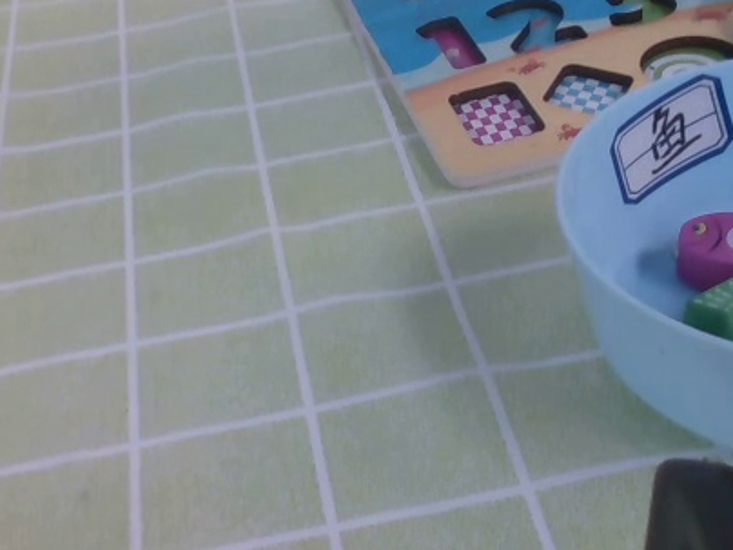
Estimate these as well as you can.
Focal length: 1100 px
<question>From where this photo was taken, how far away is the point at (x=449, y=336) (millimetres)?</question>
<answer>346</answer>
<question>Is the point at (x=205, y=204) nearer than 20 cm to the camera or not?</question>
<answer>Nope</answer>
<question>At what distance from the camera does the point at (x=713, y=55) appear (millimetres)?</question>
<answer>449</answer>
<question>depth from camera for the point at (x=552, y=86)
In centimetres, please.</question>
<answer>44.3</answer>
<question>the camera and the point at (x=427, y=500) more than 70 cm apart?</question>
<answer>Nope</answer>
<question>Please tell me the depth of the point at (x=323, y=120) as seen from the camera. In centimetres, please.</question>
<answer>45.1</answer>
